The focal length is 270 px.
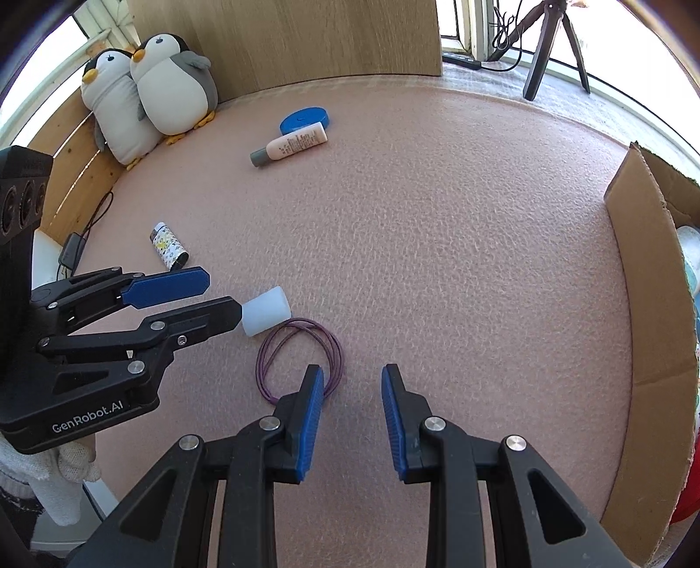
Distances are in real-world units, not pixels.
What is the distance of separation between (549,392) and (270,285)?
0.178 metres

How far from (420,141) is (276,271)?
0.157 m

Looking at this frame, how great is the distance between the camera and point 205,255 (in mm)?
197

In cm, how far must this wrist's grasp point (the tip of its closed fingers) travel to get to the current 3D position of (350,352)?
1.7

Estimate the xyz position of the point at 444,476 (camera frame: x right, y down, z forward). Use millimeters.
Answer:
(24, 45, 56)

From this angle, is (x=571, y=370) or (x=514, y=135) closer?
(x=571, y=370)

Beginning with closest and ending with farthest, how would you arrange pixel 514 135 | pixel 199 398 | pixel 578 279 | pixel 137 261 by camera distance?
pixel 578 279, pixel 199 398, pixel 514 135, pixel 137 261

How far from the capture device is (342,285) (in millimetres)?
158

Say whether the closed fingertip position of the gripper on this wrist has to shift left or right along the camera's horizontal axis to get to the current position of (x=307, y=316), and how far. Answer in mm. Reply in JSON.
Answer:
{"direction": "left", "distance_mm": 27}

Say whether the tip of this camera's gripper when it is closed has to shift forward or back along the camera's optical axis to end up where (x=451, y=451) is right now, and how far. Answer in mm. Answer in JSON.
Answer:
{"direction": "back", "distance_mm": 64}

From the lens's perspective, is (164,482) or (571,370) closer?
(164,482)

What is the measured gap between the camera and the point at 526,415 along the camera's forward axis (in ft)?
0.355

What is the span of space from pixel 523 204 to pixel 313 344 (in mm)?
168

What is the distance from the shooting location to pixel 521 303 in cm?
12.9

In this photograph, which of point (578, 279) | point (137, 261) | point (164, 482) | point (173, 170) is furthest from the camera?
point (173, 170)

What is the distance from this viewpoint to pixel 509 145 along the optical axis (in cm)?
17.2

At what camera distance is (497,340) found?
126mm

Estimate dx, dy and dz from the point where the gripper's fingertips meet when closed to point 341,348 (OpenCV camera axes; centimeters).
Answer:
(-0.6, -1.2, 1.5)

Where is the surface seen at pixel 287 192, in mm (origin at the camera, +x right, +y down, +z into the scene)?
(-51, -88, 199)

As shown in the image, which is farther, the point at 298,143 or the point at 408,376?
the point at 298,143

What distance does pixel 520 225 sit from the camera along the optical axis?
0.476ft

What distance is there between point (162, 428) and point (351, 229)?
0.666 ft

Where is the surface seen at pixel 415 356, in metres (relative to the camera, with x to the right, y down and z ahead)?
(0.033, 0.027, 0.134)

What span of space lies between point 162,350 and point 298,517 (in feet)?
0.372

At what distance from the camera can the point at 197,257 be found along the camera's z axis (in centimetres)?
19.9

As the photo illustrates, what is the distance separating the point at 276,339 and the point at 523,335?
0.459 ft

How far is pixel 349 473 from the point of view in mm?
119
